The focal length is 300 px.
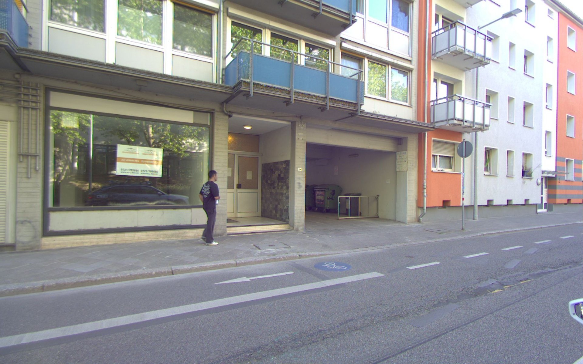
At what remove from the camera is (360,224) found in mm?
10857

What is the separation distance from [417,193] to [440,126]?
3.08m

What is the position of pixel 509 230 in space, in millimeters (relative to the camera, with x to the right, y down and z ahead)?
(7816, 1625, 10825)

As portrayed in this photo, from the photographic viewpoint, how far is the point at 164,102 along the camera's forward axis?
7567 mm

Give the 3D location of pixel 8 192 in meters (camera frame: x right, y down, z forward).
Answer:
(-5.83, 0.16, 6.12)

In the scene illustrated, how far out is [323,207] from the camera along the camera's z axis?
1556 centimetres

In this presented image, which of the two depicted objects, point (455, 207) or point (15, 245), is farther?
point (455, 207)

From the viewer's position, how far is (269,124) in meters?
10.0

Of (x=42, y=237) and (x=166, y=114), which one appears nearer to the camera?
(x=42, y=237)

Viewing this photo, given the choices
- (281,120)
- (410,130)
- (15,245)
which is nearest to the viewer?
(15,245)

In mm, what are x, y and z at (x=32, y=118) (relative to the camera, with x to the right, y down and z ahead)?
(-5478, -1322, 6258)

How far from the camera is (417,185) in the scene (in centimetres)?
1230

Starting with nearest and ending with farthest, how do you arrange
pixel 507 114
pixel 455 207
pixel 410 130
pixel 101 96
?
pixel 101 96 → pixel 410 130 → pixel 455 207 → pixel 507 114

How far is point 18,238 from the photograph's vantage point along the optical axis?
20.2 ft

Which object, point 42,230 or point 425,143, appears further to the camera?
point 425,143

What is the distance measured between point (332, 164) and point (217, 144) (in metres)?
9.20

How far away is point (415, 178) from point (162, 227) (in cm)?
974

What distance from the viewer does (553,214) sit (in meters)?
16.6

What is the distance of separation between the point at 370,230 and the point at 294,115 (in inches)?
171

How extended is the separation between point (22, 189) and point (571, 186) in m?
28.0

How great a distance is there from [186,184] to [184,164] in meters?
0.84

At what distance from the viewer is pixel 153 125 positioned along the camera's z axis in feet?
26.9

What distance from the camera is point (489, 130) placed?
14959 millimetres
